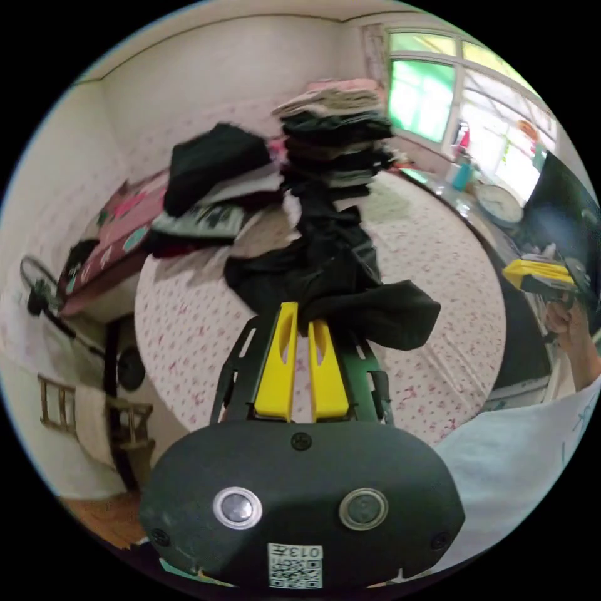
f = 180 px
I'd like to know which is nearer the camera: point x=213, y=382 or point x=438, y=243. point x=213, y=382
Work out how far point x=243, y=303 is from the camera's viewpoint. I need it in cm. ~35.9cm
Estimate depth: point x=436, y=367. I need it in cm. ~28.2cm
